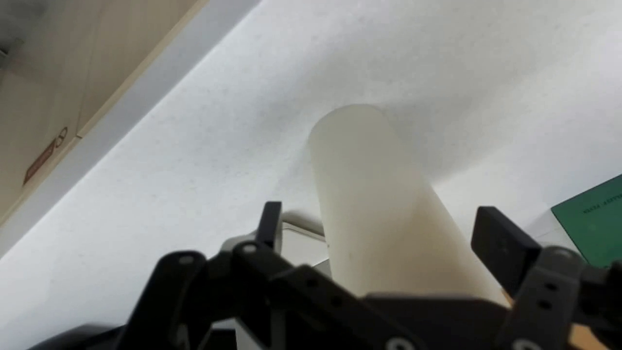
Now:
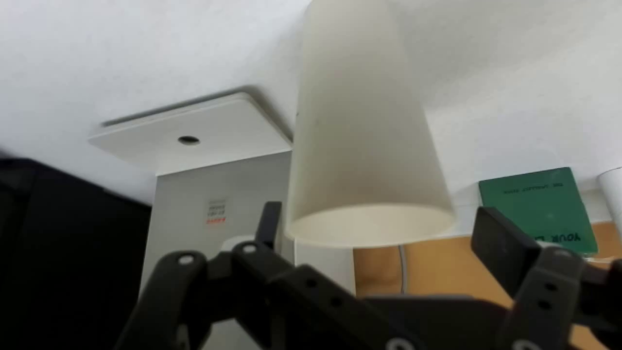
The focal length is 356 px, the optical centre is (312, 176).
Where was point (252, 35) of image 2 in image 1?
[270, 178]
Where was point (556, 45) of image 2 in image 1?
[559, 79]
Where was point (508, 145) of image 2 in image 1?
[563, 169]
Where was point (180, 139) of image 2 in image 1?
hidden
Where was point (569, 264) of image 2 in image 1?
on the gripper
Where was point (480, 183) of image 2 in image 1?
[553, 209]
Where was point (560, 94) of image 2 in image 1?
[591, 111]
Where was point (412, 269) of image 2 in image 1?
hidden
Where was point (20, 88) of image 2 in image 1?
[103, 278]
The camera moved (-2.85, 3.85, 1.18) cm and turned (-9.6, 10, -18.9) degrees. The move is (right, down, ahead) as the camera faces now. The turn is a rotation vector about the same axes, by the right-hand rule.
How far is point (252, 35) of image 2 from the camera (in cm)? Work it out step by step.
In image 1: (270, 178)
Lens distortion: small
Corrected for the turn = (270, 178) rotated by (9.6, -10, 18.9) degrees = (217, 93)
Disparity in y = 93 − 35 = 58 px
Pixels from centre = 93 − 176 = -83 px
Depth = (focal length × move down − pixels from centre × move ahead) / disparity = (356 × 3.85 − (-83) × 1.18) / 58 = (1370.6 − (-97.94)) / 58 = 1468.54 / 58 = 25.3 cm
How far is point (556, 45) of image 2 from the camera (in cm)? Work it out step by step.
In image 1: (559, 79)
Lens distortion: small
Corrected for the turn = (559, 79) rotated by (9.6, -10, 18.9) degrees = (510, 99)
Disparity in y = 99 − 45 = 54 px
Pixels from centre = 99 − 176 = -77 px
Depth = (focal length × move down − pixels from centre × move ahead) / disparity = (356 × 3.85 − (-77) × 1.18) / 54 = (1370.6 − (-90.86)) / 54 = 1461.46 / 54 = 27.1 cm
